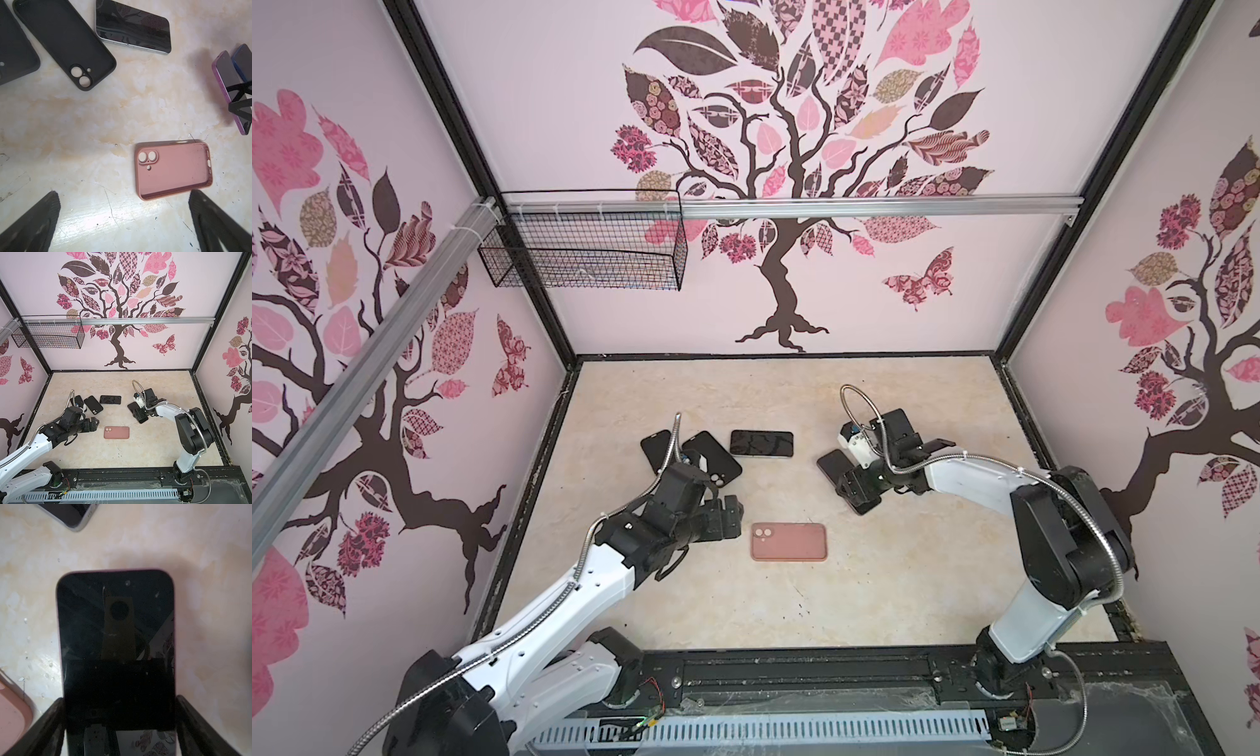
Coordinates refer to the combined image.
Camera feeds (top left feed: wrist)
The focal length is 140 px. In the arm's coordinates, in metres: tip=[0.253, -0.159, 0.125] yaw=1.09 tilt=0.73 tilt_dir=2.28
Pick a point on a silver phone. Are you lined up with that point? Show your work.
Silver phone: pixel (133, 26)
Where the gripper would land if lowered vertically: (96, 175)
Gap right in the picture ≈ 0.055 m
Gap up in the picture ≈ 0.232 m
Picture right, in the arm's axes = (cos(yaw), sin(yaw)) = (cos(1.09), sin(1.09)) = (0.462, 0.887)
Picture up, in the arm's axes = (-sin(yaw), cos(yaw)) = (-0.887, 0.462)
Move = gap right × picture right + gap up × picture up = 0.055 × (0.462, 0.887) + 0.232 × (-0.887, 0.462) = (-0.180, 0.156) m
Goal = tip + move = (0.253, -0.159) + (-0.180, 0.156) = (0.073, -0.003) m
Length of the move = √((-0.180)² + 0.156²) = 0.238 m
Lined up (within 0.02 m)? 0.238 ≥ 0.02, so no
